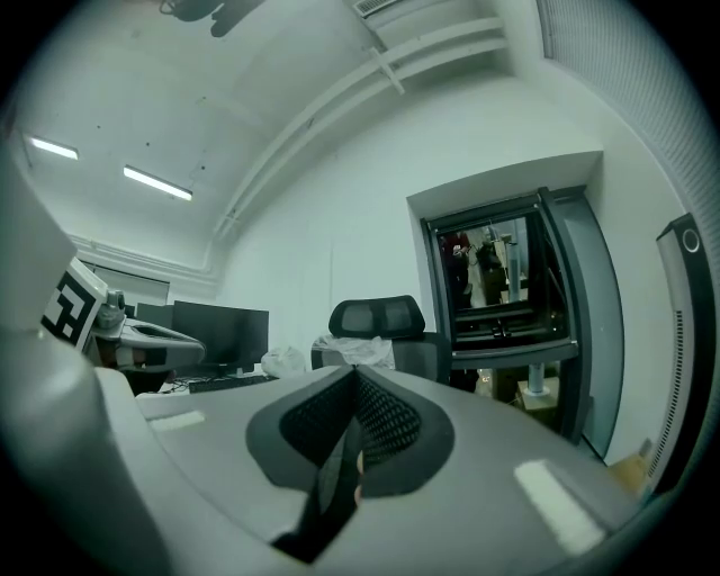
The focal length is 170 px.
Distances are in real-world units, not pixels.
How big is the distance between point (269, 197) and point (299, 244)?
175.2 centimetres

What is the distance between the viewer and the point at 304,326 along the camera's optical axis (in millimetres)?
1283

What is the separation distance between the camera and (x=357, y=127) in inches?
60.43

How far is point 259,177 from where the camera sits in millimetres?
1998

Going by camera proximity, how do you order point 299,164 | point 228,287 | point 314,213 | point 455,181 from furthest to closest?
point 228,287 → point 299,164 → point 314,213 → point 455,181

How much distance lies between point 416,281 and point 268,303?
1.564 metres

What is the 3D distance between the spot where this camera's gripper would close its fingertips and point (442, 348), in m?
0.610

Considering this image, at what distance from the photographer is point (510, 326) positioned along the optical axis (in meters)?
1.016

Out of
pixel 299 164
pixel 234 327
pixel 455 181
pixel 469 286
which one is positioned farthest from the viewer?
pixel 299 164

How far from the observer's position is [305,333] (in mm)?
1261

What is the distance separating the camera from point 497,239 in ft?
3.406

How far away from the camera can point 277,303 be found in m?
1.603

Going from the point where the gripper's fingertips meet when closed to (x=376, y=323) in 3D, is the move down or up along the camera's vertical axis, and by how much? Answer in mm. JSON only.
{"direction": "down", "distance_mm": 119}

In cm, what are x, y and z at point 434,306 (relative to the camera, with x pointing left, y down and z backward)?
(-49.4, 15.3, -103.7)

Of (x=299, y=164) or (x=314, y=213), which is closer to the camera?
(x=314, y=213)

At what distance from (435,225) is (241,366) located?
1.756 metres

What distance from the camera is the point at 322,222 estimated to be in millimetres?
1432

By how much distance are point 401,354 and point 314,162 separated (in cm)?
231.3

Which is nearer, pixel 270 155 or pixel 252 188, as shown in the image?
pixel 270 155

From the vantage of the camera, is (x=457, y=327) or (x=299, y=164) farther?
(x=299, y=164)

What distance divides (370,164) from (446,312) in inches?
50.29

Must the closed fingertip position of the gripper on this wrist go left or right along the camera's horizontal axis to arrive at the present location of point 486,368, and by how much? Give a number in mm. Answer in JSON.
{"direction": "right", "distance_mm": 745}

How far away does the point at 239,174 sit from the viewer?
236.3cm

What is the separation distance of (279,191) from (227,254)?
7.755ft

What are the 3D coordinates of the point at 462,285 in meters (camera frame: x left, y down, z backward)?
(-0.806, 0.018, -1.189)

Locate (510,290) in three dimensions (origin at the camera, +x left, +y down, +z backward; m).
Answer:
(-1.171, 0.061, -1.057)

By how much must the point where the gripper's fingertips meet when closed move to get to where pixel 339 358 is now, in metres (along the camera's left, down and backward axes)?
(0.070, 0.255, -0.553)
